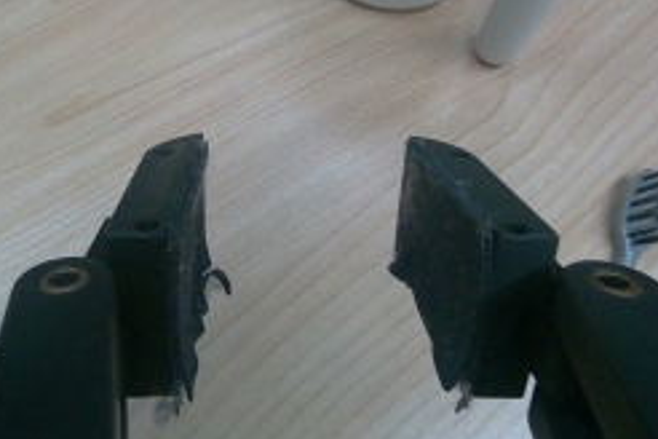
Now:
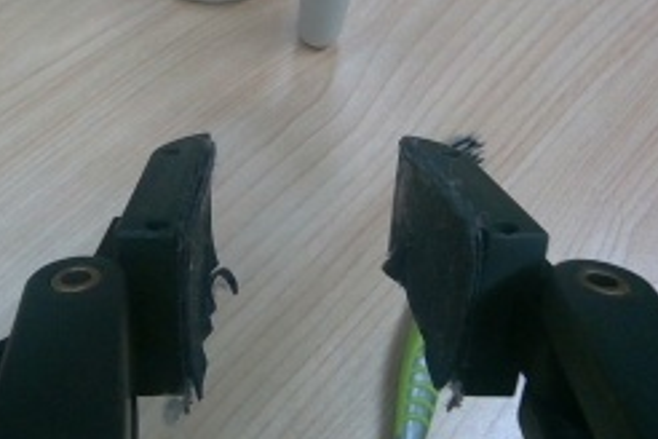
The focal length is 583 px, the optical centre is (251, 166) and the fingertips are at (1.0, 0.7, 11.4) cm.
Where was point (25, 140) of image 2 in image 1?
[190, 118]
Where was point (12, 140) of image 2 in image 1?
[177, 116]
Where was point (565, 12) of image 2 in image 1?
out of view
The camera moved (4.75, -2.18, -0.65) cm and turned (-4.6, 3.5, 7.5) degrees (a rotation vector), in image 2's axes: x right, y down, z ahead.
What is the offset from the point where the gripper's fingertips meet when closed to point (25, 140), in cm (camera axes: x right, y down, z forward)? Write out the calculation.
In image 1: (190, 118)
Lens distortion: small
With the camera's turn undone = (190, 118) rotated by (4.6, -3.5, -7.5) degrees = (144, 81)
Shift in x = 144 - 25 = 119 px
Pixels from centre = 144 - 251 = -107 px
Depth = (focal length · move right - pixels from centre · move ahead) / shift = (583 · 4.75 - (-107) · (-0.65)) / 119 = (2769.25 - 69.55) / 119 = 2699.7 / 119 = 22.7 cm
Right of the camera = (x - centre x) · depth / focal length = (25 - 251) · 22.7 / 583 = -8.8 cm
Down from the camera = (y - centre y) · depth / focal length = (140 - 166) · 22.7 / 583 = -1.0 cm
From the fingertips = (right, down, depth) - fingertips = (-8.8, -1.0, 22.7) - (1.0, 0.7, 11.4) = (-9.8, -1.7, 11.3) cm
Would the fingertips close on that exact spot? no
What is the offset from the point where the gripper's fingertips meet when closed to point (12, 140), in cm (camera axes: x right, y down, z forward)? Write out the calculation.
In image 1: (177, 116)
Lens distortion: small
With the camera's turn undone = (177, 116) rotated by (4.6, -3.5, -7.5) degrees = (131, 80)
Shift in x = 131 - 12 = 119 px
Pixels from centre = 131 - 251 = -120 px
Depth = (focal length · move right - pixels from centre · move ahead) / shift = (583 · 4.75 - (-120) · (-0.65)) / 119 = (2769.25 - 78) / 119 = 2691.25 / 119 = 22.6 cm
Right of the camera = (x - centre x) · depth / focal length = (12 - 251) · 22.6 / 583 = -9.3 cm
Down from the camera = (y - centre y) · depth / focal length = (140 - 166) · 22.6 / 583 = -1.0 cm
From the fingertips = (right, down, depth) - fingertips = (-9.3, -1.0, 22.6) - (1.0, 0.7, 11.4) = (-10.3, -1.7, 11.2) cm
Would the fingertips close on that exact spot? no
